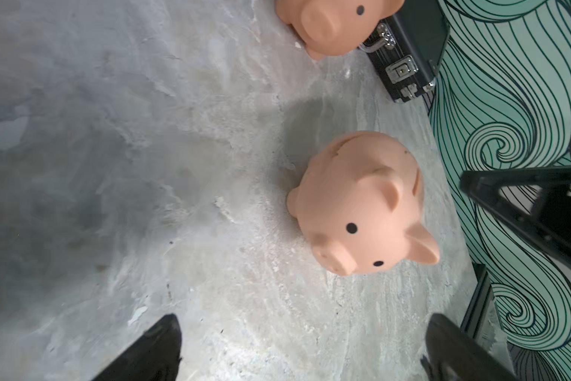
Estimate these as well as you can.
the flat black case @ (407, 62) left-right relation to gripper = right
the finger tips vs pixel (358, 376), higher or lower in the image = higher
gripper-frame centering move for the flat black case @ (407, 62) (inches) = right: 5.9, up: 2.6
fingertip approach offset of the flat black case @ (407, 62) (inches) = 13.0
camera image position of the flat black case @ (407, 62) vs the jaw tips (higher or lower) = higher
